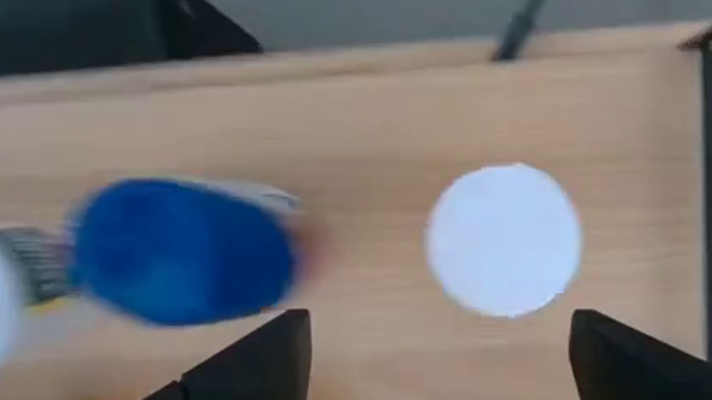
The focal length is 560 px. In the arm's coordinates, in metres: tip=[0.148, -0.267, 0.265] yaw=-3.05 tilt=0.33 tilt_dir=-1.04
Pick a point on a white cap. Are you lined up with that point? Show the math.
White cap: pixel (504, 233)
Spot straight below the gripper: (458, 283)
Offset right in the picture ≈ 0.013 m
Offset up in the picture ≈ 0.015 m
Picture right, in the arm's axes = (cos(yaw), sin(yaw)) = (cos(-3.05), sin(-3.05)) = (-0.996, -0.091)
Picture up, in the arm's axes = (-sin(yaw), cos(yaw)) = (0.091, -0.996)
Move = offset right * picture right + offset up * picture up = 0.013 * (-0.996, -0.091) + 0.015 * (0.091, -0.996) = (-0.012, -0.016) m
Target = tip + move = (0.148, -0.267) + (-0.012, -0.016) = (0.136, -0.283) m
Distance to move = sqrt((-0.012)^2 + (-0.016)^2) = 0.02000 m
Lined up (within 0.02 m)? 0.02000 >= 0.02, so no
